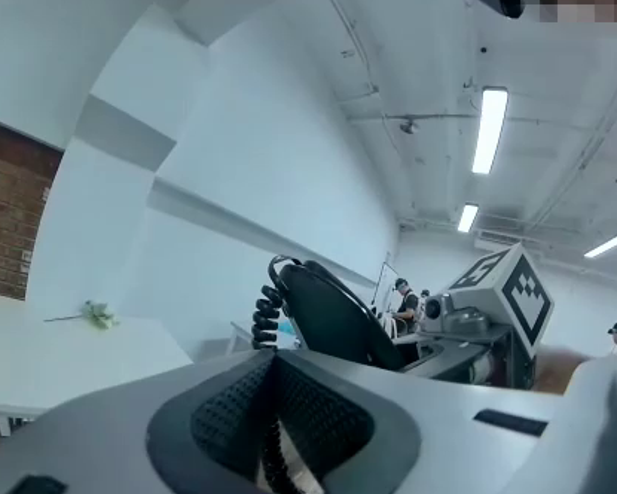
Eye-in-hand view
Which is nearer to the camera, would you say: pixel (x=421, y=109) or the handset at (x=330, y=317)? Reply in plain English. Between pixel (x=421, y=109) and the handset at (x=330, y=317), the one that comes first in depth is the handset at (x=330, y=317).
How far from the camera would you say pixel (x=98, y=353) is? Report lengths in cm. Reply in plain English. The distance between the lens and pixel (x=98, y=353) is 51.7 cm.
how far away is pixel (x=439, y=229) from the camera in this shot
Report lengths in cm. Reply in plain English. The estimated depth of pixel (x=439, y=229) from the camera is 503.0 cm.
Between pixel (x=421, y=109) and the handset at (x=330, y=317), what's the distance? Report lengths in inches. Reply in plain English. Straight-line distance, pixel (x=421, y=109) to the handset at (x=330, y=317): 114.8 in.
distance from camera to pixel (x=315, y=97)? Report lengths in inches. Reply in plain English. The z-distance from the camera to pixel (x=315, y=97) is 74.8 in.
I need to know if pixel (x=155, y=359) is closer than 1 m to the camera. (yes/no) yes
